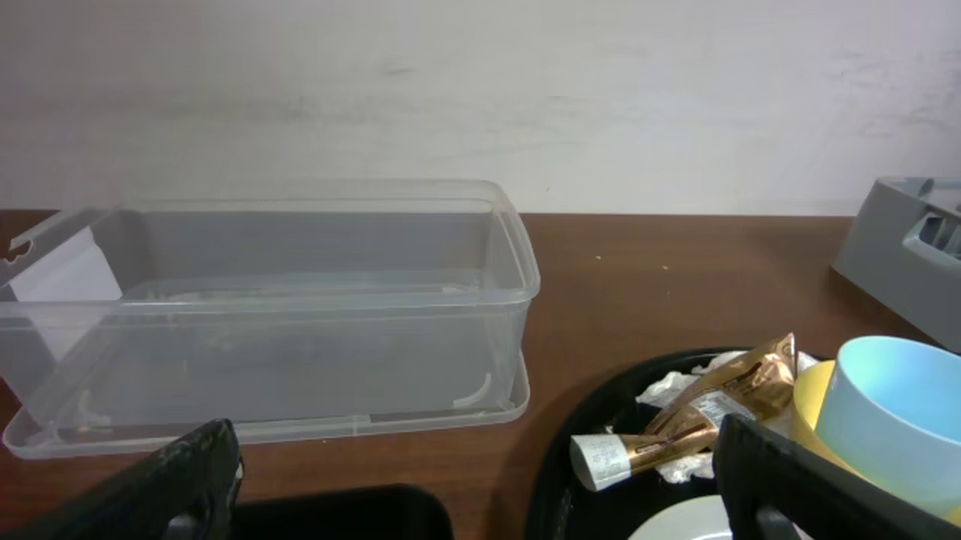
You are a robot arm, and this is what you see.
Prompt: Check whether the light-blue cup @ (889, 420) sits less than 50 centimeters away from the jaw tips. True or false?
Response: true

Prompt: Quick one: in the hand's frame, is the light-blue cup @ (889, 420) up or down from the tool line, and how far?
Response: down 8.6 centimeters

